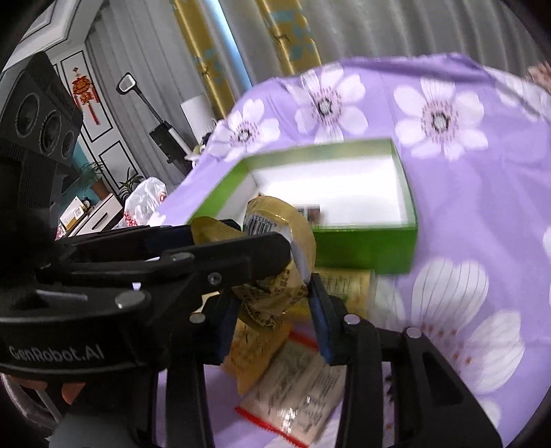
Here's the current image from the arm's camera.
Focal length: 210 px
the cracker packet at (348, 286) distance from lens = 18.3 cm
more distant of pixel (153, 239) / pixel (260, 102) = Pixel (260, 102)
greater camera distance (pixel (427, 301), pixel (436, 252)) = Pixel (436, 252)
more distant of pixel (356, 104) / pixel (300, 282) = Pixel (356, 104)
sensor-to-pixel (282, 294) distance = 9.6 cm
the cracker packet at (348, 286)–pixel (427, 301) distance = 8.2 cm
